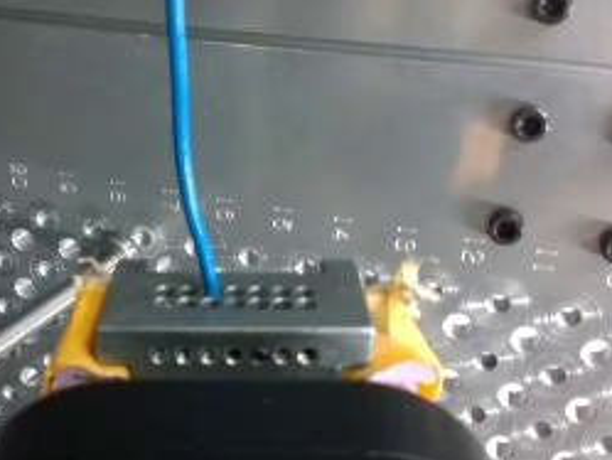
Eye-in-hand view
point 293,131 camera distance (m) = 0.231
point 367,321 camera distance (m) = 0.115
point 337,45 camera distance (m) = 0.220
point 276,419 camera distance (m) = 0.081
point 478,252 camera distance (m) = 0.229
point 195,261 camera distance (m) = 0.255
point 389,190 depth (m) = 0.230
